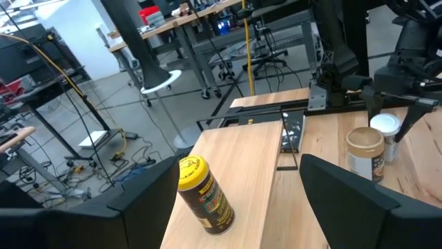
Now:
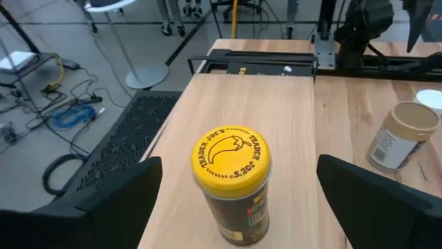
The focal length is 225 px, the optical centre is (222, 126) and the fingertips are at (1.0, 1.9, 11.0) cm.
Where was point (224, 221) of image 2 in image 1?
[194, 210]
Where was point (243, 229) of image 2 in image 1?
[207, 216]
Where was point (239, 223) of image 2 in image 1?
[201, 211]
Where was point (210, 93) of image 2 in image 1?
[211, 143]
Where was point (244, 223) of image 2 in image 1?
[204, 210]
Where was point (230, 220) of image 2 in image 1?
[196, 209]
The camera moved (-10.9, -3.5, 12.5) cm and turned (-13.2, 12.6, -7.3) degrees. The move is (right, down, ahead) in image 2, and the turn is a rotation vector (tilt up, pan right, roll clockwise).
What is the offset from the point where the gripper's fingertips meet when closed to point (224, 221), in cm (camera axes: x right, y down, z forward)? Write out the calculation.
Match in image 1: (194, 210)
Lens distortion: small
Corrected for the turn = (194, 210) rotated by (13.2, -12.6, 7.3) degrees = (137, 150)
Shift in x = 137 - 224 = -87 px
Pixels from centre = 137 - 222 = -85 px
Depth = (focal length × move right - pixels from centre × move ahead) / shift = (225 × (-10.9) - (-85) × 12.5) / (-87) = (-2452.5 - (-1062.5)) / (-87) = -1390 / (-87) = 16.0 cm
Right of the camera = (x - centre x) × depth / focal length = (224 - 222) × 16.0 / 225 = 0.1 cm
Down from the camera = (y - centre y) × depth / focal length = (221 - 126) × 16.0 / 225 = 6.8 cm
From the fingertips = (right, down, depth) - fingertips = (0.1, 6.8, 16.0) - (1.0, 1.9, 11.0) = (-0.9, 4.9, 5.0) cm
Is that point where the fingertips would close? no
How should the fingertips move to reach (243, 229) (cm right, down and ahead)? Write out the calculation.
Match in image 1: (207, 216)
Lens distortion: small
Corrected for the turn = (207, 216) rotated by (13.2, -12.6, 7.3) degrees = (150, 157)
Shift in x = 150 - 243 = -93 px
Pixels from centre = 150 - 222 = -72 px
Depth = (focal length × move right - pixels from centre × move ahead) / shift = (225 × (-10.9) - (-72) × 12.5) / (-93) = (-2452.5 - (-900)) / (-93) = -1552.5 / (-93) = 16.7 cm
Right of the camera = (x - centre x) × depth / focal length = (243 - 222) × 16.7 / 225 = 1.6 cm
Down from the camera = (y - centre y) × depth / focal length = (229 - 126) × 16.7 / 225 = 7.6 cm
From the fingertips = (right, down, depth) - fingertips = (1.6, 7.6, 16.7) - (1.0, 1.9, 11.0) = (0.6, 5.7, 5.7) cm
Is that point where the fingertips would close? no
